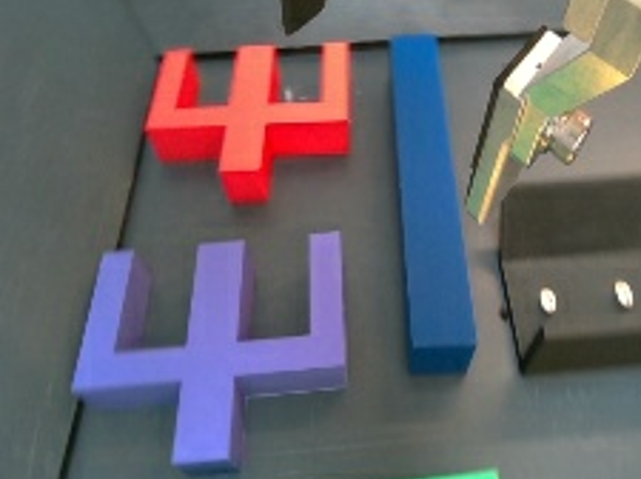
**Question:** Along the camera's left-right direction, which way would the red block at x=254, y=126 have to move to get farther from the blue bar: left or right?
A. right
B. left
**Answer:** B. left

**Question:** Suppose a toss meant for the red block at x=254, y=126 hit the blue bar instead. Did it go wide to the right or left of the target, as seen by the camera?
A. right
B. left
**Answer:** A. right

